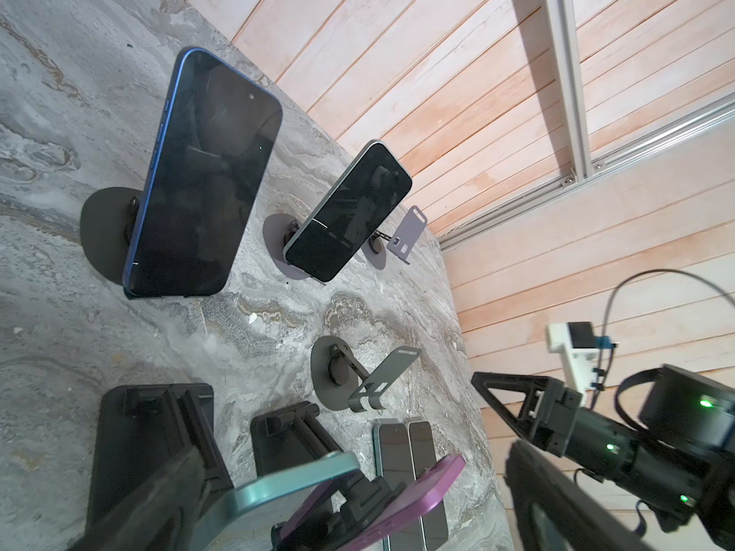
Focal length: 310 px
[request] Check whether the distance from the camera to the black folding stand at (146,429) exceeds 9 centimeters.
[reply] yes
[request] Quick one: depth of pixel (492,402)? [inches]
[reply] approximately 13 inches
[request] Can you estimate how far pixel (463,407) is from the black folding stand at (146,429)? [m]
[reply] approximately 0.58 meters
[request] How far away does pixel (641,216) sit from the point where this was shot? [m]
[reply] approximately 0.69 meters
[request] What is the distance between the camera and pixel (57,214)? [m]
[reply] approximately 0.20 meters
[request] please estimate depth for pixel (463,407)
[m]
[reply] approximately 0.63 meters
